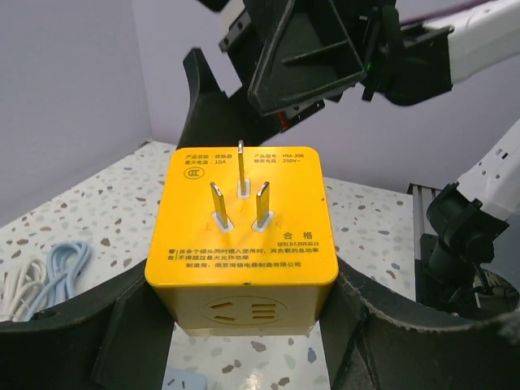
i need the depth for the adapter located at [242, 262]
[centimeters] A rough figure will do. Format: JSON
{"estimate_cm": 10}

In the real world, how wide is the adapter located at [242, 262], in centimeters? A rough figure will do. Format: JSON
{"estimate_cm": 6}

